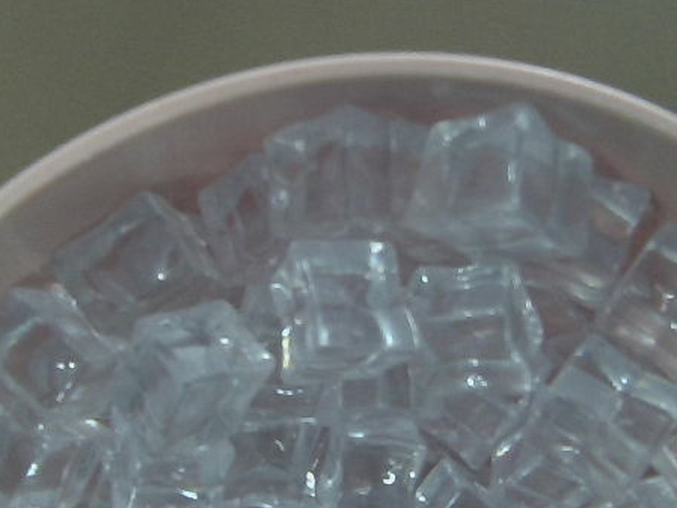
Which is at less depth: point (282, 3) or point (95, 409)? -> point (95, 409)
Quick sanity check: point (124, 287) more than 27 cm out from the camera? -> Nope.
I need the actual distance from point (95, 409) to point (282, 3), not the on-screen one. (in centimeters) -> 12.2
Tell me the distance from the camera to point (222, 153). (in centimeters) -> 12.5
Let me know the depth of point (18, 6). (in centimeters) -> 19.4
